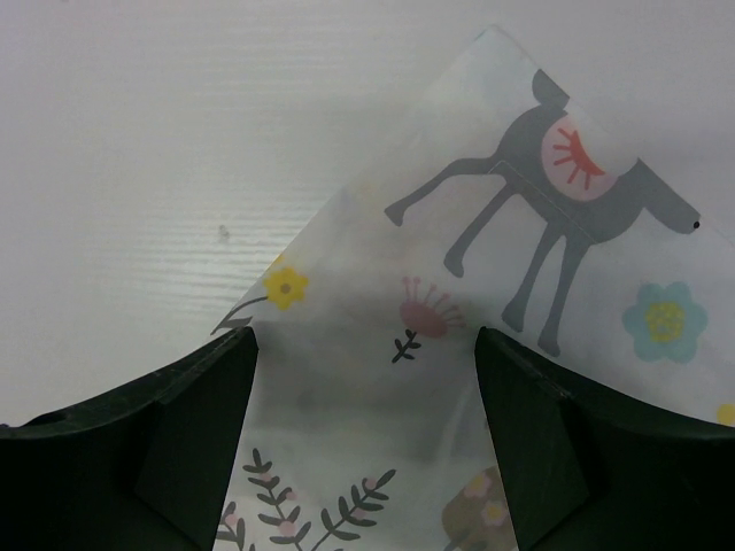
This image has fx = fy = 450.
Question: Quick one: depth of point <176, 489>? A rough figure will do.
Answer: 90 mm

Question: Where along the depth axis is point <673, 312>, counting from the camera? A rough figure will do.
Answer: 144 mm

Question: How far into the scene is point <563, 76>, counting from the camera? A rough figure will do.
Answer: 144 mm

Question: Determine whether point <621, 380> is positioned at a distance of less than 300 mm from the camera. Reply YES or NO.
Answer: YES

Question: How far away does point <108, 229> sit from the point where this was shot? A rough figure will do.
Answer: 155 mm

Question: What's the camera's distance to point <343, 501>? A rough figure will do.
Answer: 151 mm

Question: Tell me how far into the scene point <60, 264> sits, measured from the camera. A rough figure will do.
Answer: 157 mm

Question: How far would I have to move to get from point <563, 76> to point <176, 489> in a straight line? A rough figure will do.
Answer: 157 mm

